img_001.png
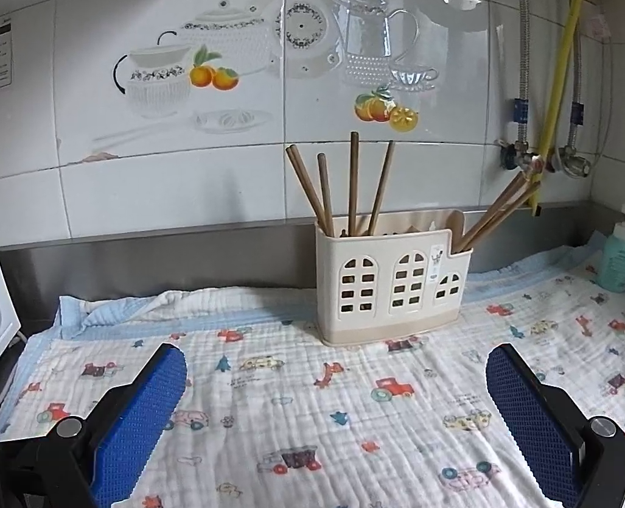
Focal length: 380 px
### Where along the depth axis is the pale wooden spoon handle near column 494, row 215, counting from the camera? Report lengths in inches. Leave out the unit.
16

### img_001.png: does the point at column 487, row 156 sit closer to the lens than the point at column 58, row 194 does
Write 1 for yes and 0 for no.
0

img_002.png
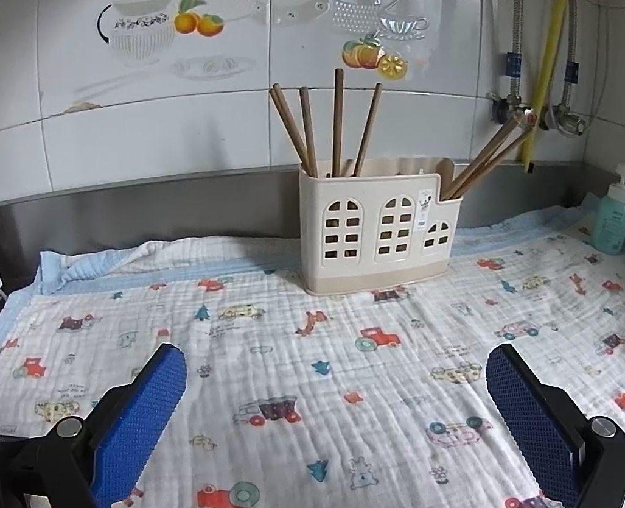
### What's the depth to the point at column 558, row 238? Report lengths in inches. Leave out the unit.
22

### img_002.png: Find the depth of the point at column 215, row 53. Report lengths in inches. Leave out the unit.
17

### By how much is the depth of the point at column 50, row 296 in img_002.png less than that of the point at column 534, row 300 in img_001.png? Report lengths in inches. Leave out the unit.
4

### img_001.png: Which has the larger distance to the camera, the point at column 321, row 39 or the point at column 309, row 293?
point at column 309, row 293

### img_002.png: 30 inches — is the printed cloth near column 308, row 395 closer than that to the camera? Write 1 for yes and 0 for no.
1

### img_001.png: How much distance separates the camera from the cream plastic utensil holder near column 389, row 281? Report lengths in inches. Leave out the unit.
17

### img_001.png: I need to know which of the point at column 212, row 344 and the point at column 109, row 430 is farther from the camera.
point at column 212, row 344

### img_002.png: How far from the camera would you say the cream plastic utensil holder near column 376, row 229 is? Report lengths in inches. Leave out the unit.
16

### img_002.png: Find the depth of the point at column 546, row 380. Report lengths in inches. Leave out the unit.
12

